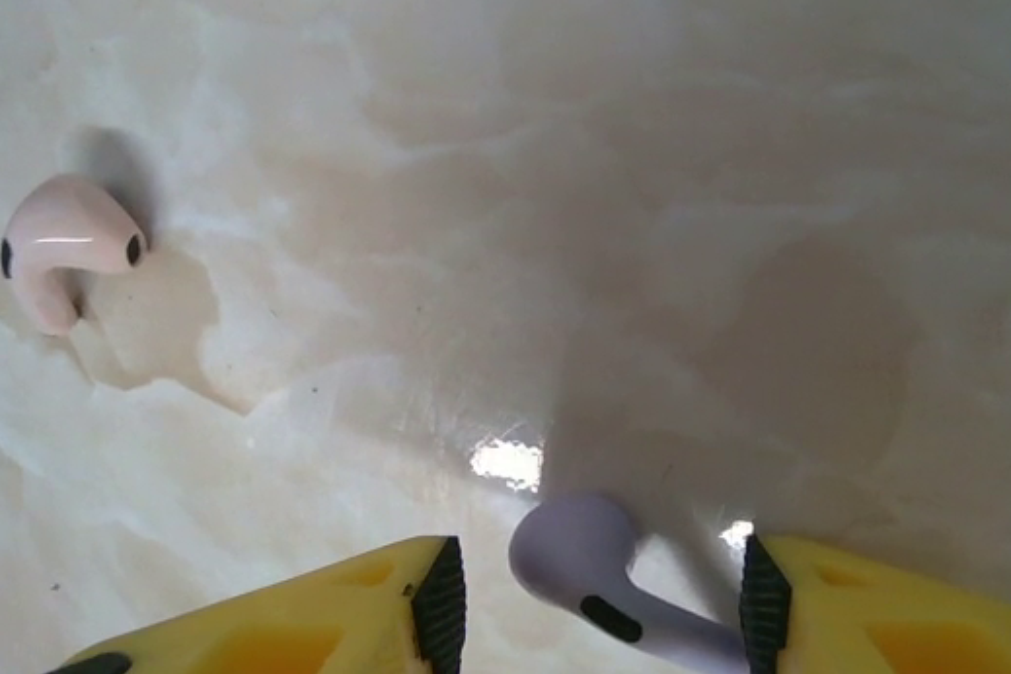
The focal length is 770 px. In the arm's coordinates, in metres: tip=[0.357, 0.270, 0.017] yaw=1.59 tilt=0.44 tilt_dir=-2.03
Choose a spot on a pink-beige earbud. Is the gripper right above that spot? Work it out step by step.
Pink-beige earbud: pixel (69, 226)
Going straight down, the gripper lands at: (605, 574)
Offset right in the picture ~ -0.079 m
Offset up in the picture ~ 0.039 m
Picture right, in the arm's axes = (cos(yaw), sin(yaw)) = (cos(1.59), sin(1.59)) = (-0.019, 1.000)
Picture up, in the arm's axes = (-sin(yaw), cos(yaw)) = (-1.000, -0.019)
Move = offset right * picture right + offset up * picture up = -0.079 * (-0.019, 1.000) + 0.039 * (-1.000, -0.019) = (-0.037, -0.080) m
Goal = tip + move = (0.357, 0.270) + (-0.037, -0.080) = (0.320, 0.190) m
Length of the move = sqrt((-0.037)**2 + (-0.080)**2) = 0.088 m
Lined up (within 0.02 m)? 0.088 >= 0.02, so no
